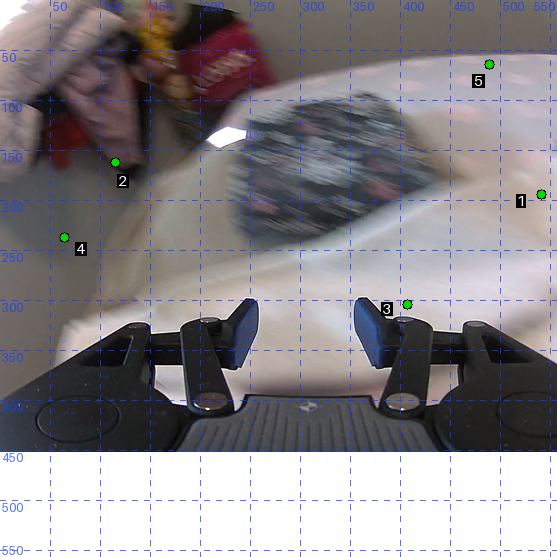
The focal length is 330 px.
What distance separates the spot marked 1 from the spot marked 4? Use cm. 138.9 cm
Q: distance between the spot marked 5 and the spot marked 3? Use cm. 73.8 cm
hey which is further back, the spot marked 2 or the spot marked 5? The spot marked 2
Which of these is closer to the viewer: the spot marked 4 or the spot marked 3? The spot marked 3
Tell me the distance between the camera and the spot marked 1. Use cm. 34.6 cm
